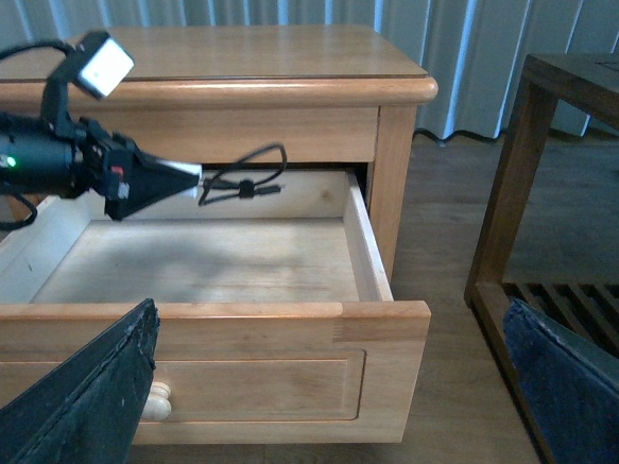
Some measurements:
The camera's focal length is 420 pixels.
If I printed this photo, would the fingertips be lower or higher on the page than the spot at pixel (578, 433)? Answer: Higher.
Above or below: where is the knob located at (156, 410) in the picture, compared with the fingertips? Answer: Below.
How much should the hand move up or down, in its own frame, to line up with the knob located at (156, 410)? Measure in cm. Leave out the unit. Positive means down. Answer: 18.6
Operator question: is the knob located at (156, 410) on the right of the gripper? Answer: No.
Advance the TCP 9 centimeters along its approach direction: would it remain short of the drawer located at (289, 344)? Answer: Yes.
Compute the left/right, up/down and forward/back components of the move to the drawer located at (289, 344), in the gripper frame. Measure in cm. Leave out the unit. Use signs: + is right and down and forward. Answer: (-0.8, 14.2, 12.1)
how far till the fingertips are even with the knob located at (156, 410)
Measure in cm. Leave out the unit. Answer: 10.2
